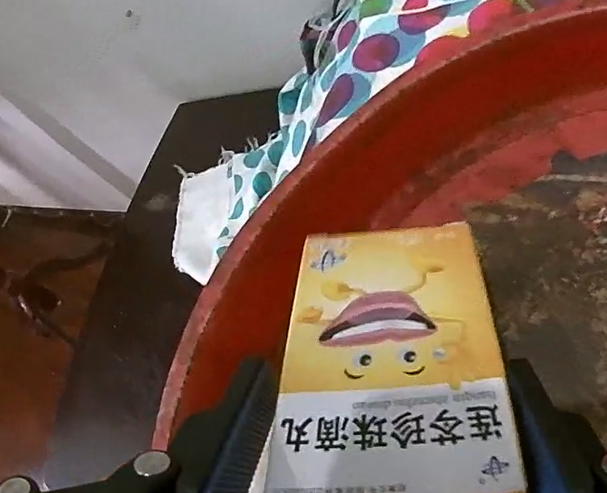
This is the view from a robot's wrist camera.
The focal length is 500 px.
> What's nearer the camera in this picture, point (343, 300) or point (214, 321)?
Point (343, 300).
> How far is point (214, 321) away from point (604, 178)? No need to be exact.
6 in.
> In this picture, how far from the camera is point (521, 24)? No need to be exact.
6 in.
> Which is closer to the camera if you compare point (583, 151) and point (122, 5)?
Point (583, 151).
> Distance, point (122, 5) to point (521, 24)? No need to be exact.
18 in.
